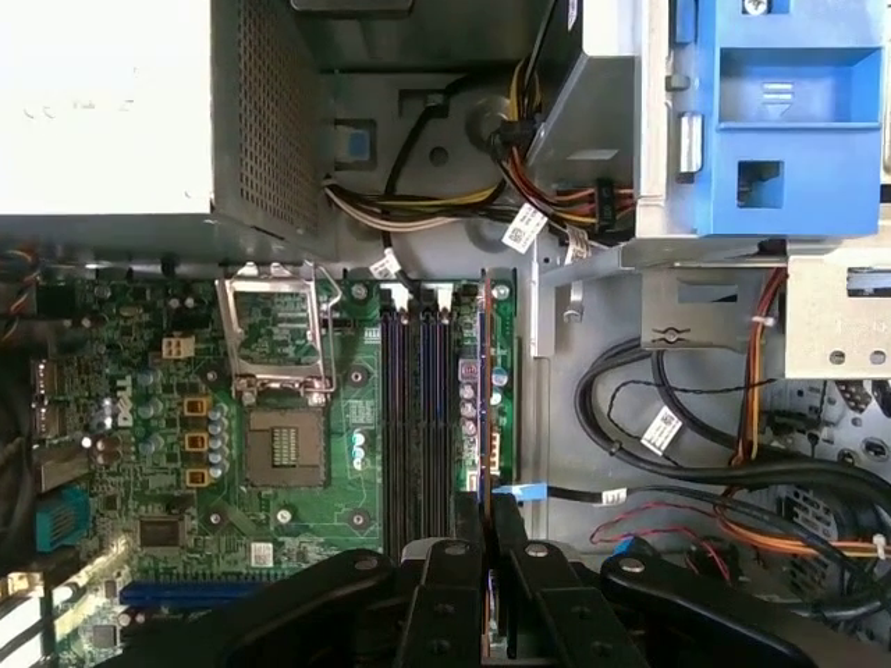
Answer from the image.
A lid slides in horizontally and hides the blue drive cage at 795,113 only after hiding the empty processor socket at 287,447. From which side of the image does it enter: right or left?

left

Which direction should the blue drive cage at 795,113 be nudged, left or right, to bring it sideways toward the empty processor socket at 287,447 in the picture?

left

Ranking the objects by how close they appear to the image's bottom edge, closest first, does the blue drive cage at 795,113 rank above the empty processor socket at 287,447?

no

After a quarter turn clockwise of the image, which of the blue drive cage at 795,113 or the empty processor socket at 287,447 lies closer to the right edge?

the blue drive cage

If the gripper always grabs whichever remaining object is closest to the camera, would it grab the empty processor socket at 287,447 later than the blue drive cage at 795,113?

yes

